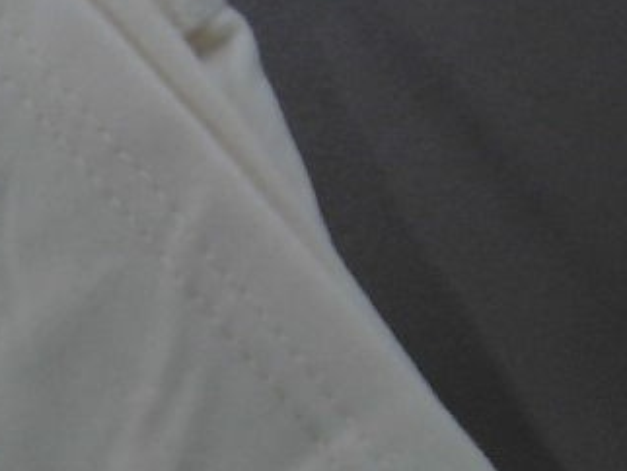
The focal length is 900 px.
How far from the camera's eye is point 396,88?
14.8cm

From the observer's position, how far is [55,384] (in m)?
0.14

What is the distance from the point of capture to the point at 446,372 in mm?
146

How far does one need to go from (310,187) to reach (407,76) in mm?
23

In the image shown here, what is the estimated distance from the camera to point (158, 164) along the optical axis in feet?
0.49

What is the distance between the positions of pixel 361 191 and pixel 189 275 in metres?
0.03

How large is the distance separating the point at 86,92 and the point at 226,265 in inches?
1.44

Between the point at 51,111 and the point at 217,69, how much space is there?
0.093 feet

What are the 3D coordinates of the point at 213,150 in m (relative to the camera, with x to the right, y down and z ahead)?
(-0.017, -0.014, 0.150)

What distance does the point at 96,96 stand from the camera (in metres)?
0.15

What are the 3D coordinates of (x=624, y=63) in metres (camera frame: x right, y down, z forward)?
(0.048, -0.027, 0.152)

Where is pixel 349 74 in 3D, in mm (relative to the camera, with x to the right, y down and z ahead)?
(5, -25, 147)

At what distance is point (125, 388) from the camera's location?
144 mm

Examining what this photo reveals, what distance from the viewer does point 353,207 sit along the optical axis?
0.479ft

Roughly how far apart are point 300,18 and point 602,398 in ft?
0.25

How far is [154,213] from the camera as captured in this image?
0.15 m

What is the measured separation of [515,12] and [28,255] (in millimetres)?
88

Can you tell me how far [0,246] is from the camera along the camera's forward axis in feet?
0.48
